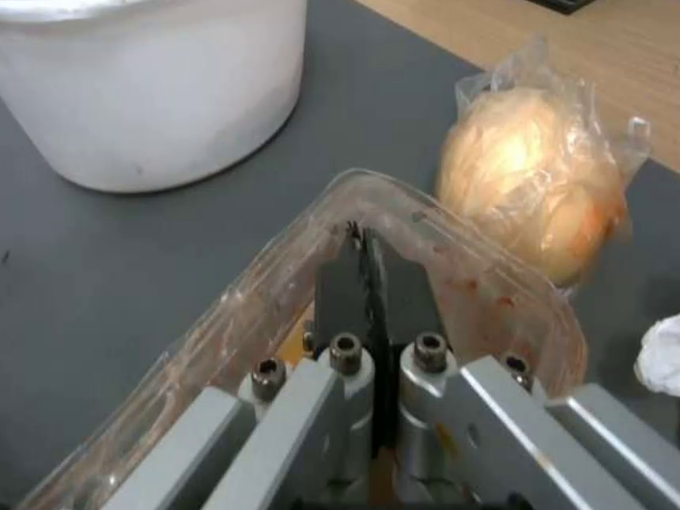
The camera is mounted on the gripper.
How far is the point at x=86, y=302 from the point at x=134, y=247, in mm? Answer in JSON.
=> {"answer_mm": 31}
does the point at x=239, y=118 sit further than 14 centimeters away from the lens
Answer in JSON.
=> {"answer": true}
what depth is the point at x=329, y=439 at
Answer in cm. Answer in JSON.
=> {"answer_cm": 7.9}
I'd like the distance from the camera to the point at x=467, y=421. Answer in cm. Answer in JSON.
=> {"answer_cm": 8.0}
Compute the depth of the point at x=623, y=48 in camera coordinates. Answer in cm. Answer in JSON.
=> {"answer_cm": 32.8}
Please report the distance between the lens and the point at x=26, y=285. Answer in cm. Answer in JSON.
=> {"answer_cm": 18.9}
